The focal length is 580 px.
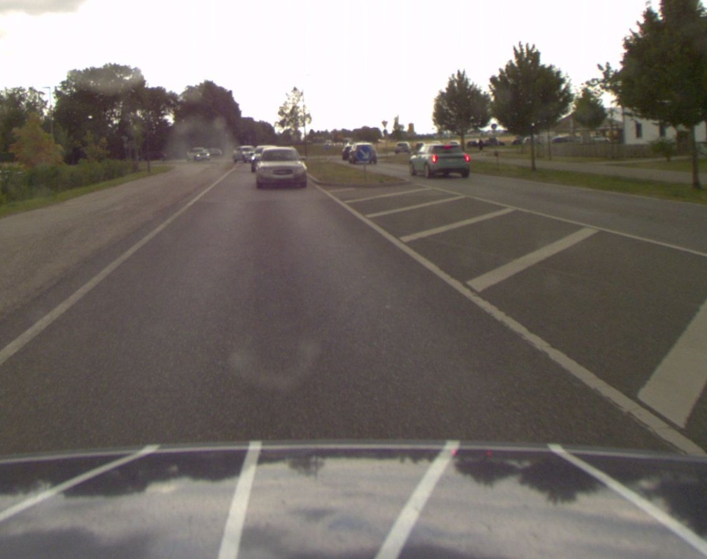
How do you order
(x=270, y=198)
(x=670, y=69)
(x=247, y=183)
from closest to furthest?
(x=270, y=198) → (x=670, y=69) → (x=247, y=183)

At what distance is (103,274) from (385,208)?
8359mm

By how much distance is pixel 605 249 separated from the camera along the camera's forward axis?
9.35 m

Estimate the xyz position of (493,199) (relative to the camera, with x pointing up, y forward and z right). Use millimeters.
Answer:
(2230, 16565, 3662)

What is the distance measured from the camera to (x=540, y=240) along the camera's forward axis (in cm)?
1007

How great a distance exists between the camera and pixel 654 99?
20.8 meters

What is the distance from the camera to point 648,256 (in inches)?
347

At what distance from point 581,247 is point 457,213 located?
4.40 metres

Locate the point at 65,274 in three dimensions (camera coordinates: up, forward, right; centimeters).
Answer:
(3, 781, -405)

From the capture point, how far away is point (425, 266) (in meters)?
8.09

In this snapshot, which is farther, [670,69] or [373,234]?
[670,69]

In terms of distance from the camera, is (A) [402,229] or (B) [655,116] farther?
(B) [655,116]

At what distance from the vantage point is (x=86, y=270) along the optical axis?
780 cm

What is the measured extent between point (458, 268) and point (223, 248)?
3605 mm

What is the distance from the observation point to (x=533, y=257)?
8.64 metres

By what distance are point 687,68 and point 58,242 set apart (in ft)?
62.6

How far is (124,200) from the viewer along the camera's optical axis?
759 inches

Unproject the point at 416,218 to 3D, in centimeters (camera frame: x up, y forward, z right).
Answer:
(132, 1274, 123)

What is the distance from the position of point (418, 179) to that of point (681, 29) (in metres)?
10.6

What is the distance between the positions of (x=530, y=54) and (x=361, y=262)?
92.4 ft

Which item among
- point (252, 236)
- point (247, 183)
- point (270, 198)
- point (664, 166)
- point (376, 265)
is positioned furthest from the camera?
point (664, 166)

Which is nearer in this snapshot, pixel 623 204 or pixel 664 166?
pixel 623 204

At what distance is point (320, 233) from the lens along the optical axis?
10.8 meters
